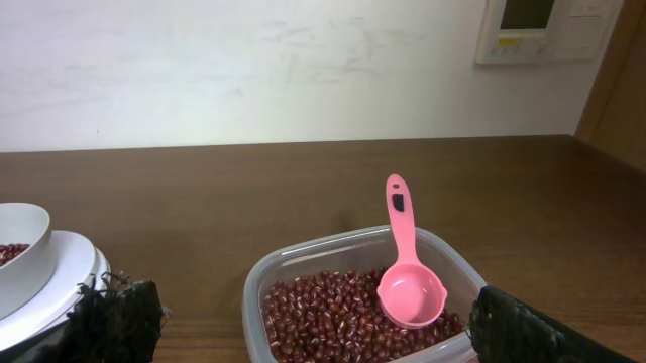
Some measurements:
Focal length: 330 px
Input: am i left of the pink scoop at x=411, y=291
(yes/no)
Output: Yes.
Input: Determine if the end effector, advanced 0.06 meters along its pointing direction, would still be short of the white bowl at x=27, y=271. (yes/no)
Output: Yes.
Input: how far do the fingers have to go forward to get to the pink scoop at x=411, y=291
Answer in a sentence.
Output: In the pointing direction, the distance still to close between the jaws and the pink scoop at x=411, y=291 is 4.5 inches.
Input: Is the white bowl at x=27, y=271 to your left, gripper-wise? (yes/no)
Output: Yes.
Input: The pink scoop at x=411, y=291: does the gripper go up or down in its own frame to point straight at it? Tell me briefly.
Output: You'd move down.
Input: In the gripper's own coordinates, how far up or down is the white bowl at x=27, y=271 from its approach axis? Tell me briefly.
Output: You'd move 3.7 inches down.
